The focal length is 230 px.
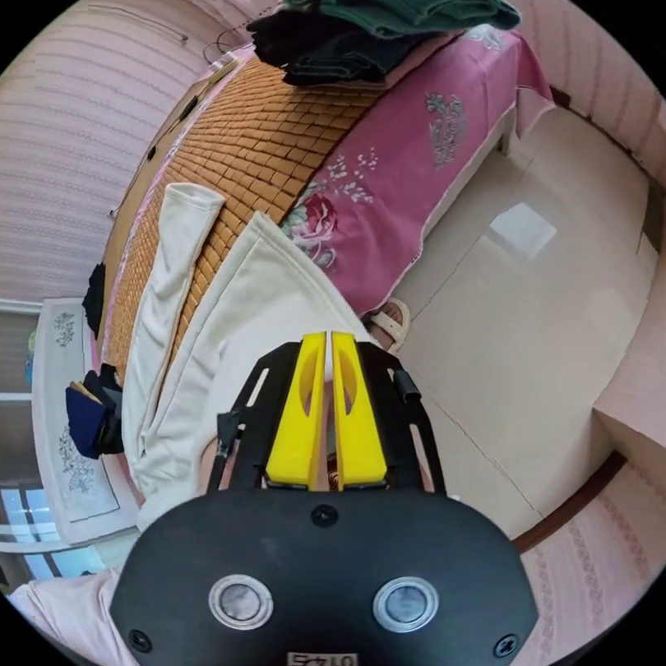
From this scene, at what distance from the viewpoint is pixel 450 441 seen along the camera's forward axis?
564 mm

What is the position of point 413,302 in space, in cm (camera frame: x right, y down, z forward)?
(23.3, -8.6, 63.7)

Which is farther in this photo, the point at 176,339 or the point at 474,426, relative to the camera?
the point at 474,426

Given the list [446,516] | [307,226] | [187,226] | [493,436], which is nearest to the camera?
[446,516]

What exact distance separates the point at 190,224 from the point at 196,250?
0.264 ft

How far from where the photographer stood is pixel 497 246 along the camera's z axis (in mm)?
526

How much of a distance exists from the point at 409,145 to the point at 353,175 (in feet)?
0.277

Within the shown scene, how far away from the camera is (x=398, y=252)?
0.352 metres

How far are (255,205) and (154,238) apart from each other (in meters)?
0.468

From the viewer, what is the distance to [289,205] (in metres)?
0.254

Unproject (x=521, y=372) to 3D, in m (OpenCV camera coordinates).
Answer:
(0.504, 0.102, 0.489)

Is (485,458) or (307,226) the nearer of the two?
(307,226)

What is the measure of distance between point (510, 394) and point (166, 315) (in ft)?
2.763

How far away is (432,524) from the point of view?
40 millimetres

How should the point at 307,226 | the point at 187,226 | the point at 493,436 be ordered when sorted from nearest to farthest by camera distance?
the point at 307,226 < the point at 187,226 < the point at 493,436

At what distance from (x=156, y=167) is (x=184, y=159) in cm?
42.9

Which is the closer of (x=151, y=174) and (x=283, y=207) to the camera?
(x=283, y=207)

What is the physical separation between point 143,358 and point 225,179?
0.455 m

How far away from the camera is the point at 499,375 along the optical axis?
0.519m

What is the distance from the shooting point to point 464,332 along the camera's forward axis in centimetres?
57.0

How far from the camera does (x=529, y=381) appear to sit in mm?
477

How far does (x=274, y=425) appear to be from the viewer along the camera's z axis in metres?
0.071

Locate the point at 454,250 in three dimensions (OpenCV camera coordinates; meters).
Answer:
(0.348, -0.236, 0.584)
